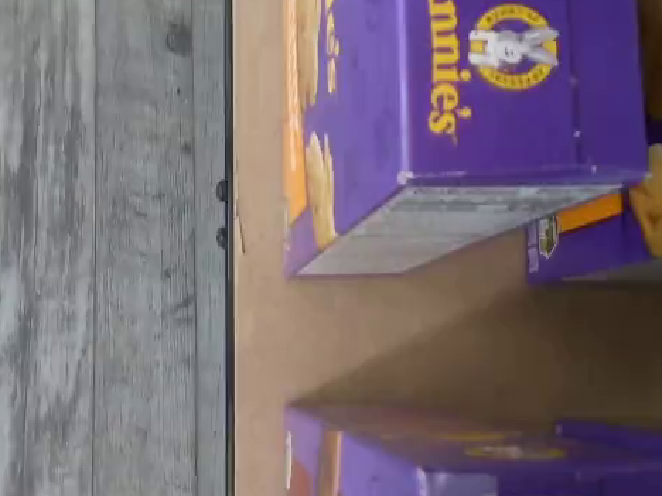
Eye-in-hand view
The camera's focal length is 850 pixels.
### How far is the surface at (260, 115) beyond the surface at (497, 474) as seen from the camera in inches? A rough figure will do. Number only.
8

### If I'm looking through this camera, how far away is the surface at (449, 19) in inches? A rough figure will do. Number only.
6

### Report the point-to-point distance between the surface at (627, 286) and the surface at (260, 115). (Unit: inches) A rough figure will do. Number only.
7

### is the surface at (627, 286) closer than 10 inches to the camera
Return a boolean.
False

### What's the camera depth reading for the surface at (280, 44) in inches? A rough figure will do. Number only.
14

